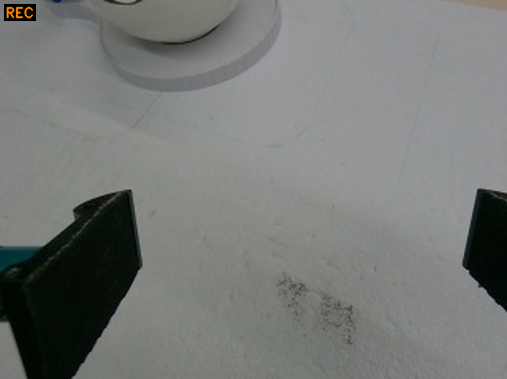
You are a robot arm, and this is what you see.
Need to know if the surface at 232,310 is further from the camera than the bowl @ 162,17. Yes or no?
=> no
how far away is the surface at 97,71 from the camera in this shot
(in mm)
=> ~315 millimeters
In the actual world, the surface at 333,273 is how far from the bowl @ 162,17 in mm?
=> ~210 millimeters
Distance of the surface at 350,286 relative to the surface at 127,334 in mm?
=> ~134 millimeters
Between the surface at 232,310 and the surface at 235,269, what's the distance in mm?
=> ~25 millimeters
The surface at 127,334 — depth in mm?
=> ~205 millimeters
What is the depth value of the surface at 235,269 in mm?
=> ~214 millimeters
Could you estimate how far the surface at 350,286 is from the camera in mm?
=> ~200 millimeters
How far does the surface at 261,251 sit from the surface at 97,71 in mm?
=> ~229 millimeters
